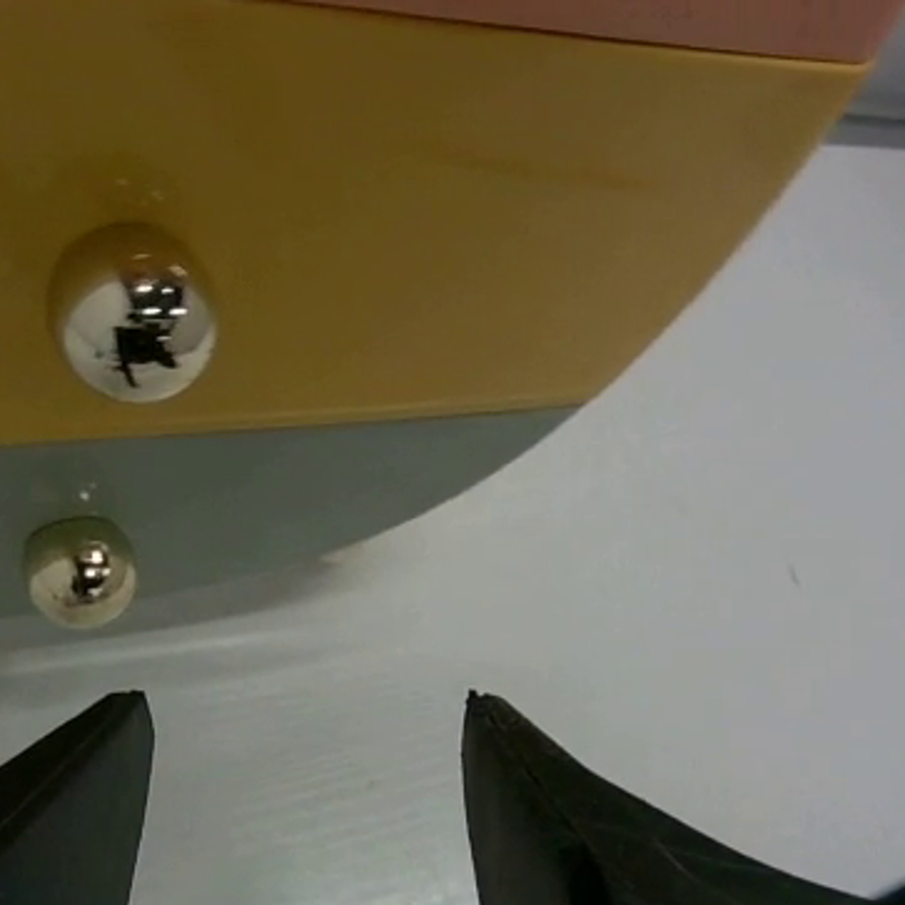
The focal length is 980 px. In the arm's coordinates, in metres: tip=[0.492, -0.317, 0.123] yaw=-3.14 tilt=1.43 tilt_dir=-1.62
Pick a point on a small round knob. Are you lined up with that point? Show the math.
Small round knob: pixel (78, 562)
Where the gripper would land if lowered straight down: (179, 892)
Offset right in the image ≈ -0.035 m
Offset up in the image ≈ 0.043 m
Image right, in the arm's axes = (cos(yaw), sin(yaw)) = (cos(-3.14), sin(-3.14)) = (-1.000, -0.002)
Image up, in the arm's axes = (-sin(yaw), cos(yaw)) = (0.002, -1.000)
Move = offset right × image right + offset up × image up = -0.035 × (-1.000, -0.002) + 0.043 × (0.002, -1.000) = (0.035, -0.043) m
Goal = tip + move = (0.492, -0.317) + (0.035, -0.043) = (0.527, -0.360) m
Distance to move = √(0.035² + (-0.043)²) = 0.055 m
Lined up (within 0.02 m)? 0.055 ≥ 0.02, so no
